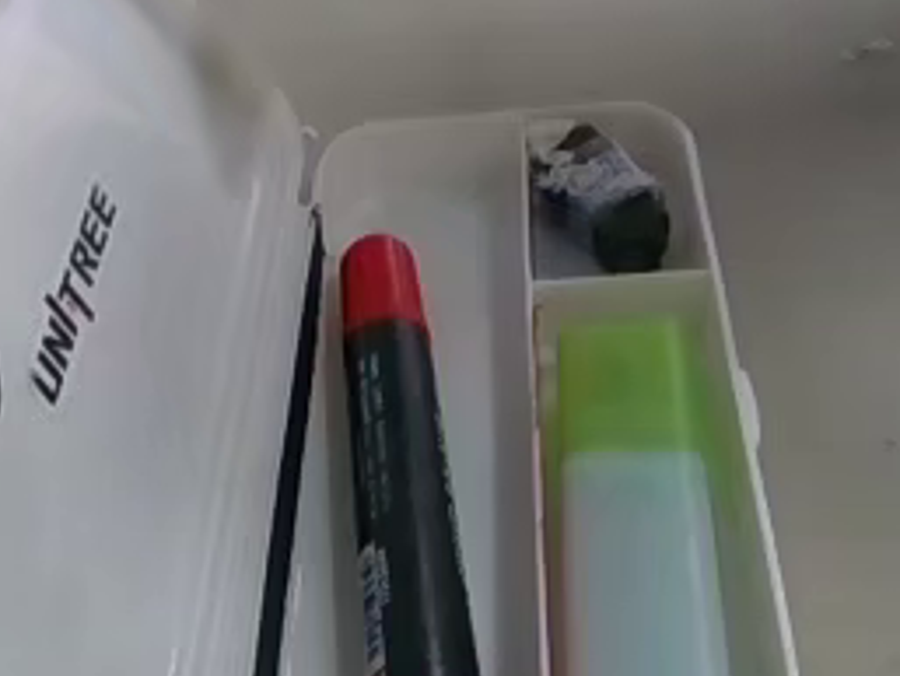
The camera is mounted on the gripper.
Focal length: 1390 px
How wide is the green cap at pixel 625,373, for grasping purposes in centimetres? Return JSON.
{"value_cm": 2.5}

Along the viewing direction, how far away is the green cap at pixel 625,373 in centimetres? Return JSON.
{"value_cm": 26.1}

